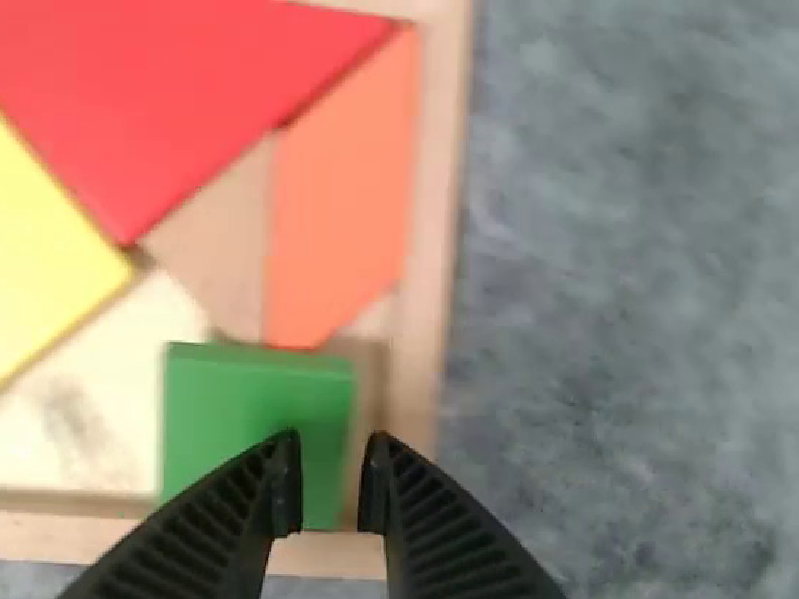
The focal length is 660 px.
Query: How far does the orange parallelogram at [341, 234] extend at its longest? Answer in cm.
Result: 5.4 cm
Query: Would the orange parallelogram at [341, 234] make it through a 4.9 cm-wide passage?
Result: yes
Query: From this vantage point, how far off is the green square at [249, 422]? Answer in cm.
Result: 13.2 cm
